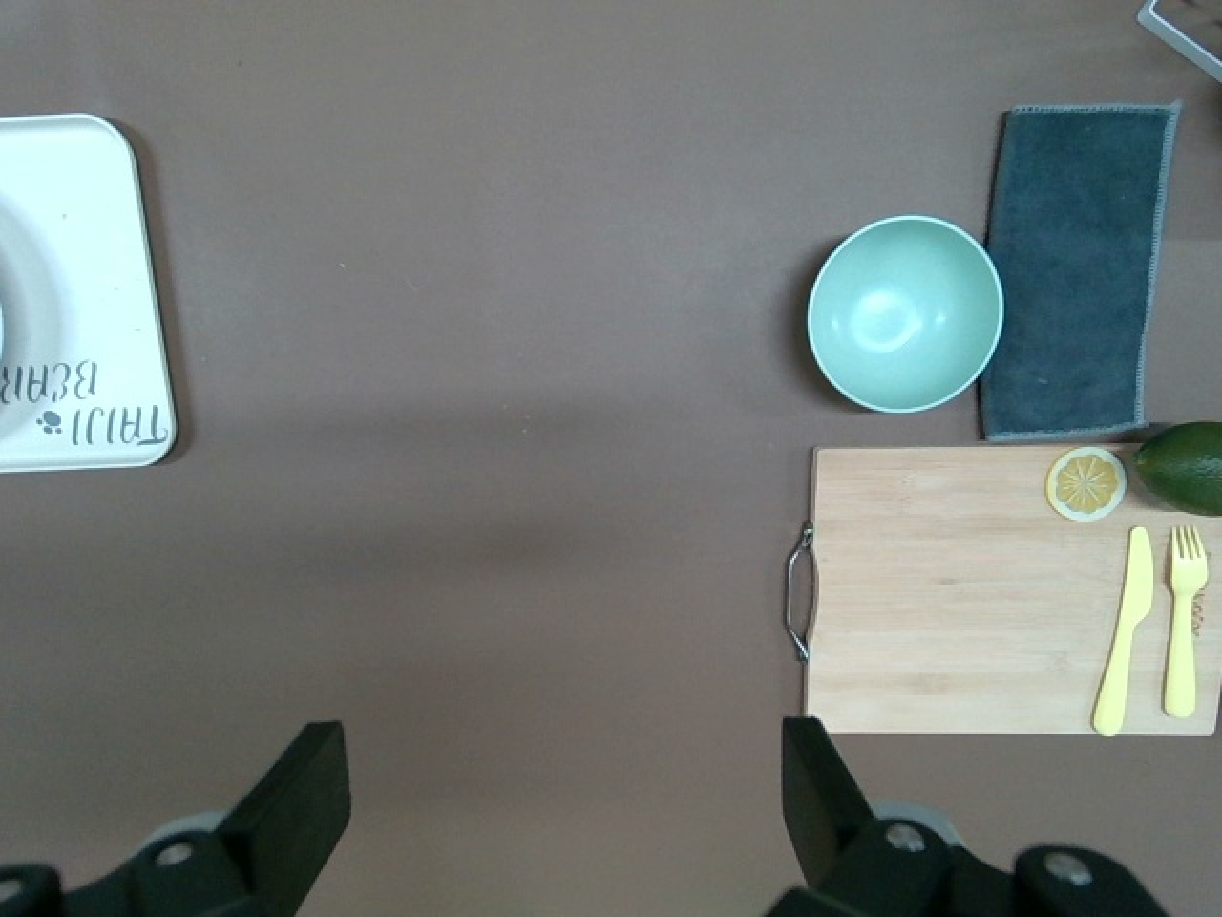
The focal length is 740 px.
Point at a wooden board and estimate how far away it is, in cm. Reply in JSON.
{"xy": [969, 602], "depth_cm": 58.0}
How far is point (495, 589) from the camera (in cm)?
60.2
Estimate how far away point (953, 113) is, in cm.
52.7
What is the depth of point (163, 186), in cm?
55.6
